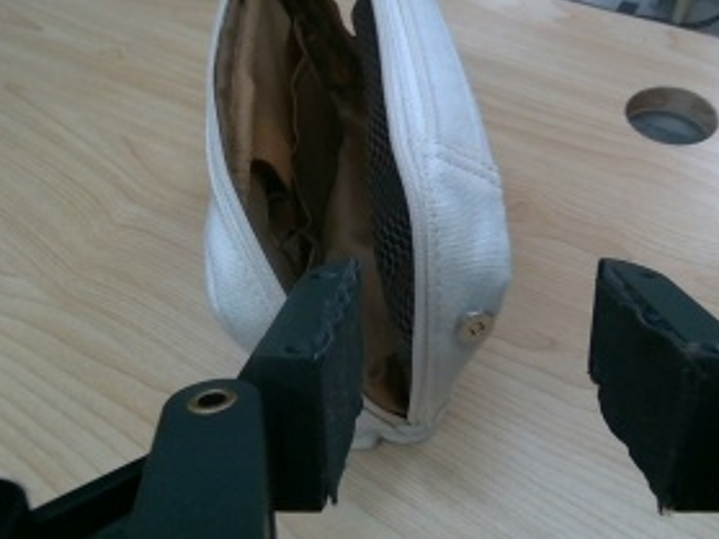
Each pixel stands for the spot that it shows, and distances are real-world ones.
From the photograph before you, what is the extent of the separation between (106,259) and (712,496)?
28.3 centimetres

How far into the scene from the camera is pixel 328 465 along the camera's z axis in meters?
0.076

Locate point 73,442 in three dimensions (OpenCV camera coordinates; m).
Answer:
(-0.113, 0.069, 0.237)

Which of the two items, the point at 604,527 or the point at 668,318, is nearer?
the point at 668,318

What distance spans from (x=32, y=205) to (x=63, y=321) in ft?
0.285

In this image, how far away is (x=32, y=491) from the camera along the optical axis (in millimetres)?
229

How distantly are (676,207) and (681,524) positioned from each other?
146mm

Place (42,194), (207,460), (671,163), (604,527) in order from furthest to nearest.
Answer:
(42,194) > (671,163) > (604,527) > (207,460)

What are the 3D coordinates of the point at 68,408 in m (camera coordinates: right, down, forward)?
(-0.119, 0.058, 0.247)

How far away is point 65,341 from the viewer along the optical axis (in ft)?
0.876

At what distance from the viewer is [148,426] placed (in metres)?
0.235

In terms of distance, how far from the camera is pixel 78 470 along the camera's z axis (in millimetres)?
230

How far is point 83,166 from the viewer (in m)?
0.338

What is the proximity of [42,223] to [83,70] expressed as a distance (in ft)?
0.447

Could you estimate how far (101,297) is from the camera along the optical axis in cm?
27.9

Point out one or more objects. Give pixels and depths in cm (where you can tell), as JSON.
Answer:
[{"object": "pouch", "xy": [429, 153]}, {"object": "metal snap", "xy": [475, 328], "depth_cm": 12.5}]

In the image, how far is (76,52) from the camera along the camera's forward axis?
411mm

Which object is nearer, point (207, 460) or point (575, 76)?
point (207, 460)
